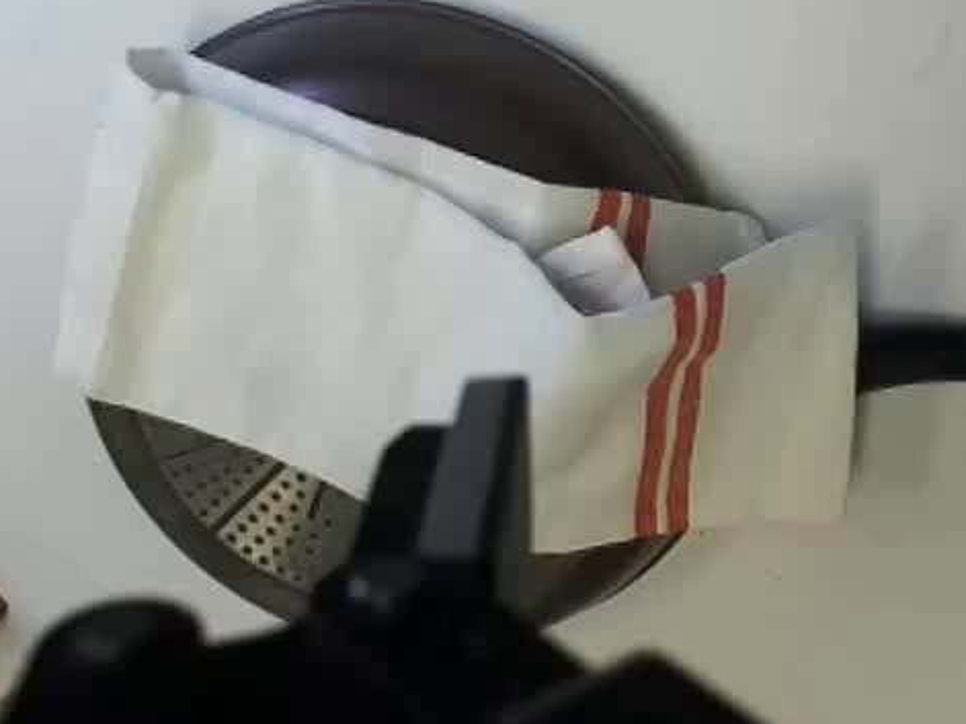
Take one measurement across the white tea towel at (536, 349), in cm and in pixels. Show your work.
Physical size ≈ 33.2 cm
Opposite edges: (78, 222), (850, 437)
Size in pixels = √((850 - 78)² + (437 - 222)²) = 801 px
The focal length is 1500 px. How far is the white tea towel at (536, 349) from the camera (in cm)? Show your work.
Distance = focal length · physical size / size in pixels = 1500 · 33.2 / 801 = 62.2 cm
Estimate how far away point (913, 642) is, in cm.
71.7
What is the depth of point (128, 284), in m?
0.618
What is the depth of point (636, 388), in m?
0.559
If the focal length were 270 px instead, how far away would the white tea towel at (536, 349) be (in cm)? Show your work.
Distance = focal length · physical size / size in pixels = 270 · 33.2 / 801 = 11.2 cm
